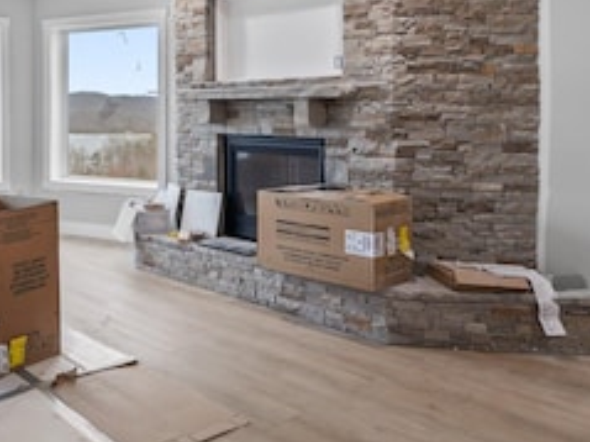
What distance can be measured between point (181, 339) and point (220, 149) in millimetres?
1903

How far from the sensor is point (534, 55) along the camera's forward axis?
14.2 ft

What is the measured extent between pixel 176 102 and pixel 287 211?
1772 mm

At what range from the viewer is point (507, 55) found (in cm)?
428

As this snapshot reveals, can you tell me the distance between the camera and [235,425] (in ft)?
9.57

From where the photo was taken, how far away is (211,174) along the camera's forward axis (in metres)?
5.25

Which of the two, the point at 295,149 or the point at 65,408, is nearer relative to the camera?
the point at 65,408

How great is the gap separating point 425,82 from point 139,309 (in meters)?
2.38

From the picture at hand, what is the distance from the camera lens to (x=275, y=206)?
4276 mm

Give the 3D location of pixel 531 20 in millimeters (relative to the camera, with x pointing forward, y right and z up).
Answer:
(4287, 1396, 1276)

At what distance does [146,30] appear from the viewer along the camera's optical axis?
5828mm

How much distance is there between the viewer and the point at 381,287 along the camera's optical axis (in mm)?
4041

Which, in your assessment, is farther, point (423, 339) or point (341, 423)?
point (423, 339)

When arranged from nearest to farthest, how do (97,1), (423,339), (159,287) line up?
(423,339) < (159,287) < (97,1)

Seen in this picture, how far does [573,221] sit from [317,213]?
4.91 feet

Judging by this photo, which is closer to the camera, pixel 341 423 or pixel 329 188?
pixel 341 423

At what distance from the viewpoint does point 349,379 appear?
3566 millimetres

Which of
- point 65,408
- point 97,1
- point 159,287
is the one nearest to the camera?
point 65,408

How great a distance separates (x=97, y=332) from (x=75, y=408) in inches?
39.4

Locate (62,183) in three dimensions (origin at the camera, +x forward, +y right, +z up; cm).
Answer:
(622, -242, 35)

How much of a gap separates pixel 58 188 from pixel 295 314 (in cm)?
315

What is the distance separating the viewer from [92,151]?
20.5 feet

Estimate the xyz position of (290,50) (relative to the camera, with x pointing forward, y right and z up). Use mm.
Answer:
(4852, -52, 1320)
